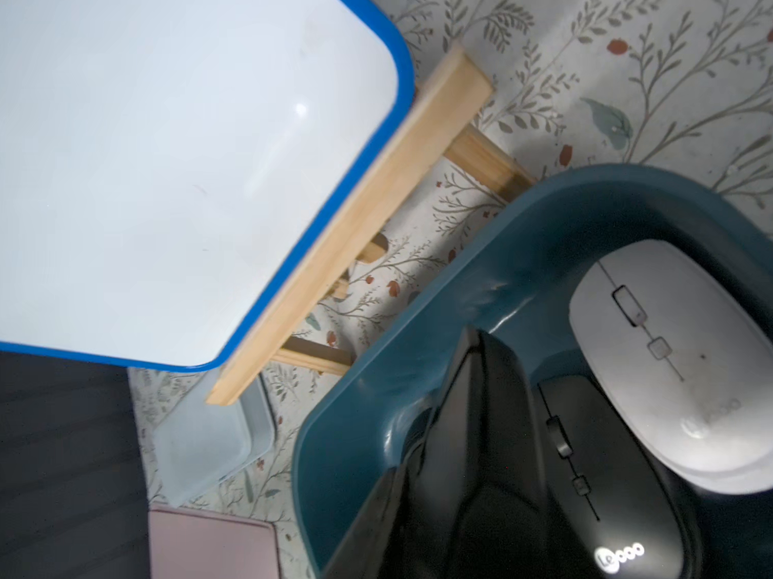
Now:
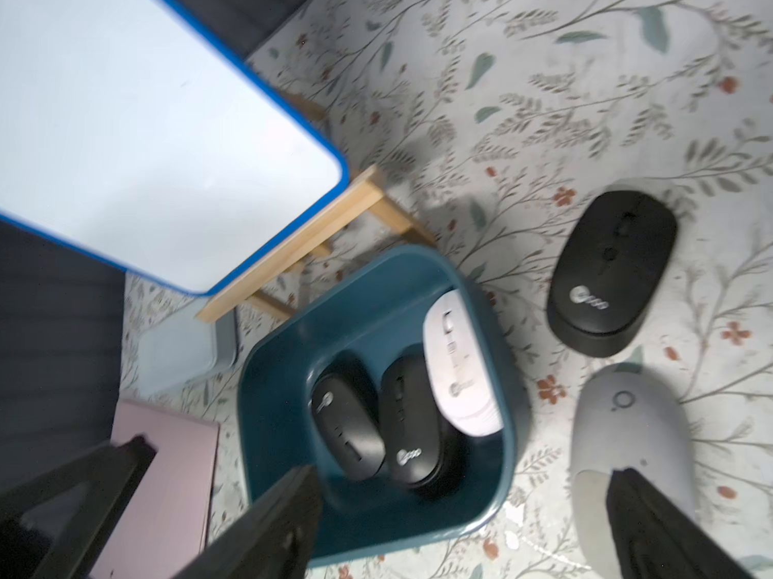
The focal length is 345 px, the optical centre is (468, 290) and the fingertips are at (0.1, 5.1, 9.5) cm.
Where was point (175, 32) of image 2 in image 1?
out of view
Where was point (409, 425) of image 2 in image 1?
[604, 503]
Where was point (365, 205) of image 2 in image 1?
[441, 144]
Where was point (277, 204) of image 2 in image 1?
[305, 161]
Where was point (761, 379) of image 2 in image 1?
out of view
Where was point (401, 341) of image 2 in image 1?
[532, 356]
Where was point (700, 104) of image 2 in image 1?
out of view
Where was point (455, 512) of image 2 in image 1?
out of view
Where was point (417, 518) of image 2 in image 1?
out of view
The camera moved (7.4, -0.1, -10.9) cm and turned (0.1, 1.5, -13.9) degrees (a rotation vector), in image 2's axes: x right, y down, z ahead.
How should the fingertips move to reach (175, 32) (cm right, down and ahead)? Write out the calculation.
Match in image 1: out of view, so can't triangulate
Depth ≈ 16.2 cm
Right of the camera ≈ -13.8 cm
Down from the camera ≈ -11.3 cm
Offset = (right, down, depth) − fingertips = (-13.8, -11.3, 16.2) − (0.1, 5.1, 9.5) = (-13.9, -16.4, 6.7) cm
Would the fingertips close on that exact spot? no
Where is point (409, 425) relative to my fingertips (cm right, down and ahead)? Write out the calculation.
Match in image 1: (604, 503)
Lens distortion: small
Without the rotation = (604, 503) rotated by (-0.1, -1.5, 13.9) degrees = (539, 527)
Disparity in x = 539 − 409 = 130 px
Pixels from centre = 539 − 468 = 71 px
Depth = (focal length × move right − pixels from centre × move ahead) / disparity = (345 × 7.4 − 71 × (-10.9)) / 130 = (2553 − (-773.9)) / 130 = 3326.9 / 130 = 25.6 cm
Right of the camera ≈ -4.3 cm
Down from the camera ≈ 9.4 cm
Offset = (right, down, depth) − fingertips = (-4.3, 9.4, 25.6) − (0.1, 5.1, 9.5) = (-4.4, 4.3, 16.1) cm
Would the fingertips close on that exact spot? no
